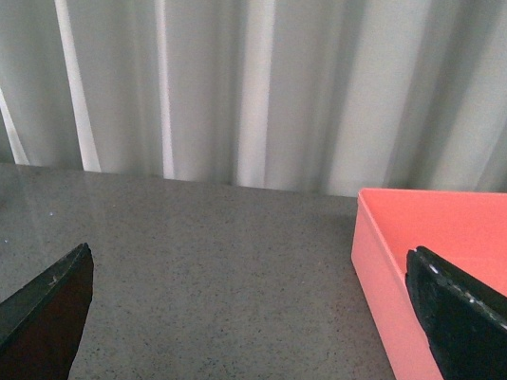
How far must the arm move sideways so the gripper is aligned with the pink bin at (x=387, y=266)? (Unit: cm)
right 16.9

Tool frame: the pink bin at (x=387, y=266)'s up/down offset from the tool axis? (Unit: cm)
down 20.3

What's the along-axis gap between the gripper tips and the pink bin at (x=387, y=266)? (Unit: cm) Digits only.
20.5

